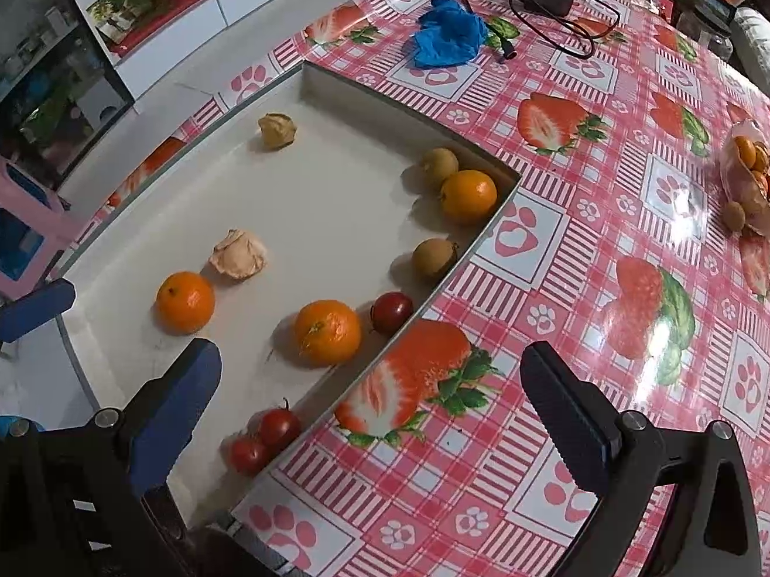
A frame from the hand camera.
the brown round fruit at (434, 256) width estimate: 0.02m
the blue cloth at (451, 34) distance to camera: 0.33m
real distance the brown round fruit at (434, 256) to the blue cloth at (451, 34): 0.26m
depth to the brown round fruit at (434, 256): 0.19m
